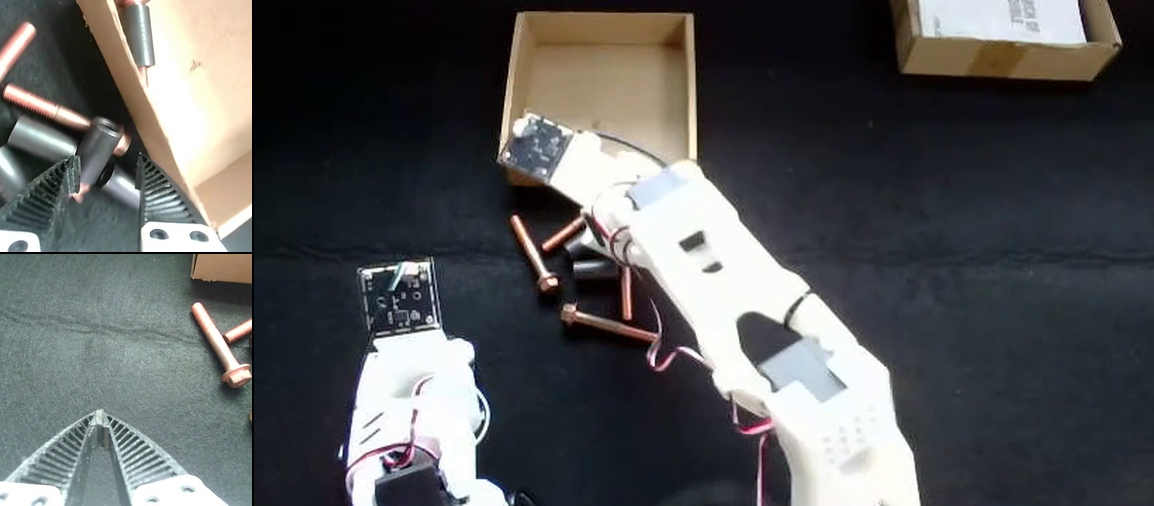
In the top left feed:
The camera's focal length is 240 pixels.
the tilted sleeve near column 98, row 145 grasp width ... 1.7 cm
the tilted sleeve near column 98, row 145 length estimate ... 3.3 cm
